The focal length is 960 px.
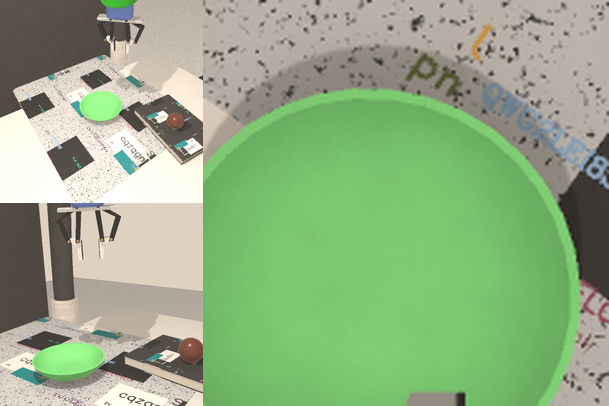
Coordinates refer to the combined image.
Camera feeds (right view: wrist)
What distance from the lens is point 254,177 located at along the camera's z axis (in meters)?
0.309

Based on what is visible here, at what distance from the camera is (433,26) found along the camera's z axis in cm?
31.1

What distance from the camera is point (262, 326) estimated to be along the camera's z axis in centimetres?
32.7

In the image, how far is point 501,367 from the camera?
12.48 inches

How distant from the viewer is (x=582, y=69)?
30.9 cm
